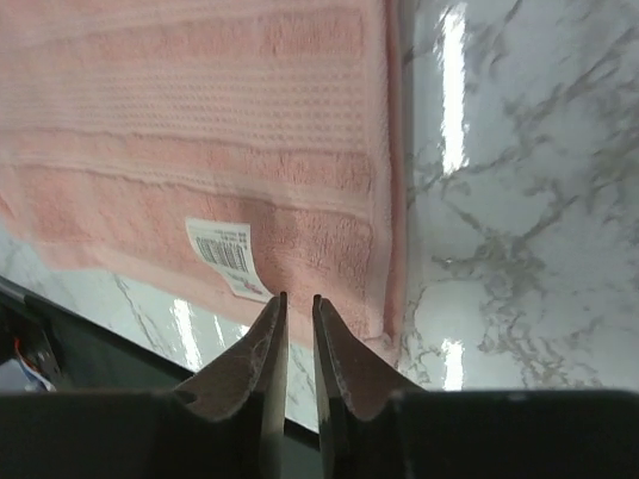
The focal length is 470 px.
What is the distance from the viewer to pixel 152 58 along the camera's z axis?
0.192m

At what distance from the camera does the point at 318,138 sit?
15.8 centimetres

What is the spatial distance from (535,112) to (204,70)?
0.119 metres

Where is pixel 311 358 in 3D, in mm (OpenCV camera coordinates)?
(-4, 55, 216)

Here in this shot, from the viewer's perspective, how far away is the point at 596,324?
0.439 ft

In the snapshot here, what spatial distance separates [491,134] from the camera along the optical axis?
13.1cm

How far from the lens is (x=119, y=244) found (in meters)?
0.271

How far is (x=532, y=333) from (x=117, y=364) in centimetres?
31.2

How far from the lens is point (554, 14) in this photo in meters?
0.111

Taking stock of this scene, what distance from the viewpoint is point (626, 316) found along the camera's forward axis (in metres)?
0.128

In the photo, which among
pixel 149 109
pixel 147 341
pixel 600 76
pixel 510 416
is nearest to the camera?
pixel 510 416

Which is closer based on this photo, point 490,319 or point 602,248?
point 602,248

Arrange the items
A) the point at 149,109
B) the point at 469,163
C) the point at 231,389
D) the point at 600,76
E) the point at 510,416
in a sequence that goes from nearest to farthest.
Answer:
the point at 510,416 < the point at 231,389 < the point at 600,76 < the point at 469,163 < the point at 149,109

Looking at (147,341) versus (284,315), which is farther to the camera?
(147,341)

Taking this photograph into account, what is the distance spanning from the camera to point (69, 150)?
26.7 cm

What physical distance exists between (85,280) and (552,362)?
310 millimetres

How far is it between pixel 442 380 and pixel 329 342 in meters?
0.089

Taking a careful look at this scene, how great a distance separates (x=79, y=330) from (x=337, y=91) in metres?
0.329

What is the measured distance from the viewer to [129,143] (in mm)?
227

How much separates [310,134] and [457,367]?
0.098 metres

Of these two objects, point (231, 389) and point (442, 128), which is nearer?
point (231, 389)

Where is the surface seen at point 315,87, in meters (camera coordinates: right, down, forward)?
(-0.001, -0.049, 0.151)

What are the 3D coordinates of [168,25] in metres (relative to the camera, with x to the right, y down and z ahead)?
(-0.059, -0.083, 0.179)
